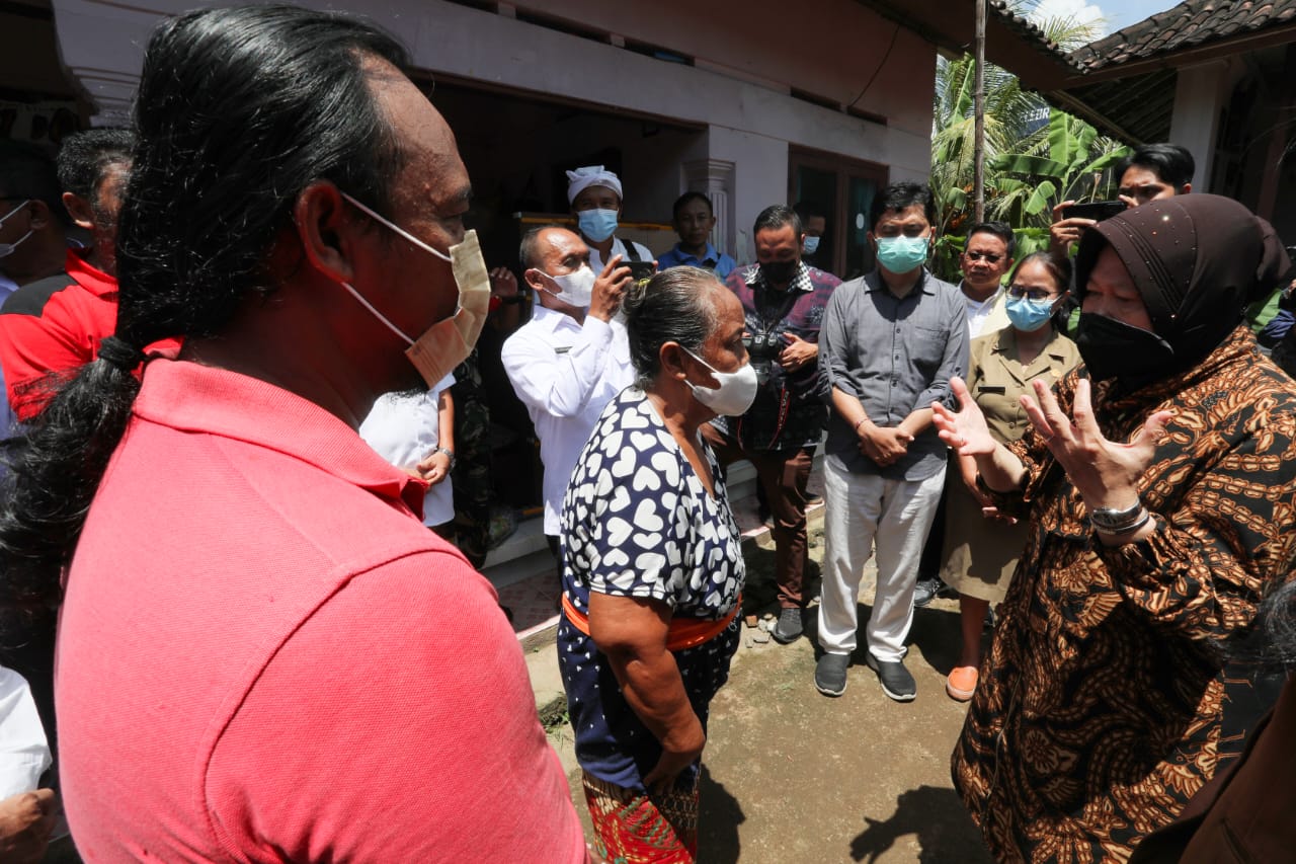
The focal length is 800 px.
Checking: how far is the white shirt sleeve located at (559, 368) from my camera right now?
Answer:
217.9 centimeters
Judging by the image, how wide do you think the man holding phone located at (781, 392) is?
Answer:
41.0 centimeters
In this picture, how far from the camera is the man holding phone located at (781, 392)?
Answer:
265.6 centimeters
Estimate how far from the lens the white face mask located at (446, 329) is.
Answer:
86.1 centimeters
